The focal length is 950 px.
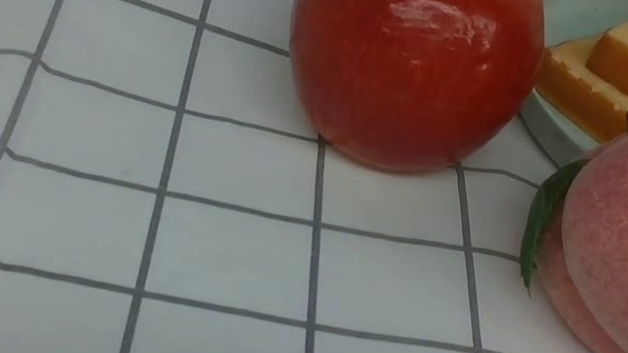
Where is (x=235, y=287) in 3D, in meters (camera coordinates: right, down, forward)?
(-0.021, 0.030, 0.256)

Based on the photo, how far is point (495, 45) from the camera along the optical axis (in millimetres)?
270

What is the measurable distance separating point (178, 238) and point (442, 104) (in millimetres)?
84

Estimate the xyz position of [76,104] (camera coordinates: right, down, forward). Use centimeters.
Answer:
(-7.3, -2.2, 29.3)

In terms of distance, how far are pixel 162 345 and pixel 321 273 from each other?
0.178 feet

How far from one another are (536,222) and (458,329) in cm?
4.0

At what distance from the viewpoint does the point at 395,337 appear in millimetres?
258

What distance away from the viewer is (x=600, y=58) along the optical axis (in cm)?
35.2

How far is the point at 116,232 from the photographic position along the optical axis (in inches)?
10.19

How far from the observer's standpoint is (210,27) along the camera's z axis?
337 mm

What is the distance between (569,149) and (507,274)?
59mm

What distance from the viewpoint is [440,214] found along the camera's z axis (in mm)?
300

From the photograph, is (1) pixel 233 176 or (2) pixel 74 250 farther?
(1) pixel 233 176

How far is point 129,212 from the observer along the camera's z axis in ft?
0.873

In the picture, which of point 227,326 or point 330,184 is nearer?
point 227,326

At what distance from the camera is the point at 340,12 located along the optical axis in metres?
0.271

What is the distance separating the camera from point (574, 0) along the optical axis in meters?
0.416

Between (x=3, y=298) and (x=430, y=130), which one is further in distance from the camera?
(x=430, y=130)

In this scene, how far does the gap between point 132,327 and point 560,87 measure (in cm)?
19.5

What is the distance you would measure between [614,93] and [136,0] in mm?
173

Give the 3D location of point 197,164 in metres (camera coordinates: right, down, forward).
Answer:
(-0.035, -0.003, 0.288)
